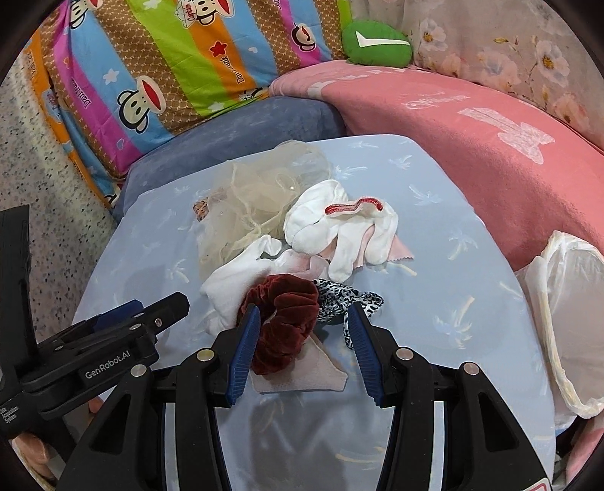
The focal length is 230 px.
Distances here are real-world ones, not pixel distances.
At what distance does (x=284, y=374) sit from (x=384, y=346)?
113mm

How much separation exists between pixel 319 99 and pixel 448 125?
471mm

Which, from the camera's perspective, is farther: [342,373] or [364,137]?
[364,137]

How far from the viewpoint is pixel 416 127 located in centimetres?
39.1

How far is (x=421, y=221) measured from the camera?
24.5 cm

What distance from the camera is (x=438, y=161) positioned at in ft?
1.268

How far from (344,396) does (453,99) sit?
67.9 cm

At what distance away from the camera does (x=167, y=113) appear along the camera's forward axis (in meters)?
0.654

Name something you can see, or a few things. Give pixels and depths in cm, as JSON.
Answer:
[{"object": "dark red velvet scrunchie", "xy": [283, 325], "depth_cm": 14.0}]

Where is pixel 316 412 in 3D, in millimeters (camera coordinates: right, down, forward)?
(10, 119, 147)

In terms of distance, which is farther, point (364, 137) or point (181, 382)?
point (364, 137)

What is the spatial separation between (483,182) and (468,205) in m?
0.139

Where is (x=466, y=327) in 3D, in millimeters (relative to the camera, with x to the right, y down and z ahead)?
(141, 63, 159)

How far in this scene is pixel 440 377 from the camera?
68mm

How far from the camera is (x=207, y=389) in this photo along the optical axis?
0.062 m

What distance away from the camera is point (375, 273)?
215mm

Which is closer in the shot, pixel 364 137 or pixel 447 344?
pixel 447 344

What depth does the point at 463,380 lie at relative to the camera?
0.059 m
